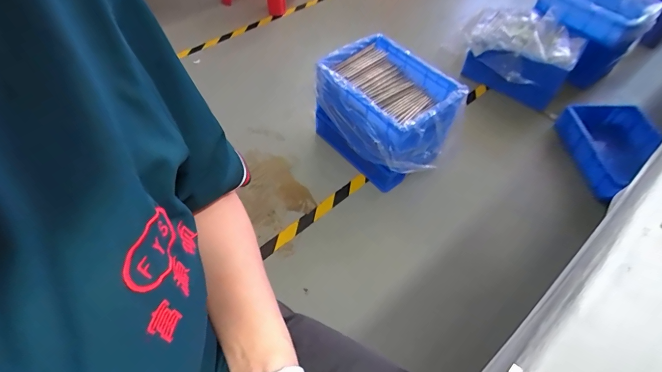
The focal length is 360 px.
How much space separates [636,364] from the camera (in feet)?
0.853

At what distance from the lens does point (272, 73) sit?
6.376 feet

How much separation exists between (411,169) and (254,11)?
119.5 centimetres

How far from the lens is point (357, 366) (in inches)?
17.25

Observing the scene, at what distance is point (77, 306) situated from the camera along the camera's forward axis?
0.162 meters

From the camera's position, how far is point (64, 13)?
164 millimetres

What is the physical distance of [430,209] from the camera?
147.7 centimetres

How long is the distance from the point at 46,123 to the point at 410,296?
1.544 metres

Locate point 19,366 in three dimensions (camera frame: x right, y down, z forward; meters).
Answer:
(-0.125, 0.072, 0.145)

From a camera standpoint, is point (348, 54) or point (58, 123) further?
point (348, 54)

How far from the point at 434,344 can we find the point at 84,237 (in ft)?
5.131

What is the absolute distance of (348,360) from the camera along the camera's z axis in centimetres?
44.4

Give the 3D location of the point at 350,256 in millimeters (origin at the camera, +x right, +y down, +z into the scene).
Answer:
(87, 315, 1618)

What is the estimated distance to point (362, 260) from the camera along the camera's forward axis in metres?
1.588

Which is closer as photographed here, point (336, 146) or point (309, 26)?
point (336, 146)

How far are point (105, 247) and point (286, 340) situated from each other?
0.599 ft

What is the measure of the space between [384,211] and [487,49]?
2.523ft

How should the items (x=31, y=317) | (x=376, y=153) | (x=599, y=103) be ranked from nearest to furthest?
(x=31, y=317) < (x=376, y=153) < (x=599, y=103)

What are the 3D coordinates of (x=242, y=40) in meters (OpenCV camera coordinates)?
(-0.472, -0.775, 1.928)

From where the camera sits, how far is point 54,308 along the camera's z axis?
6.14 inches

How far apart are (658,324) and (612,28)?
1.250 m

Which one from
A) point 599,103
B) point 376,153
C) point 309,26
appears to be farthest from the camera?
point 309,26

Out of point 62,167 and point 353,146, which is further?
point 353,146
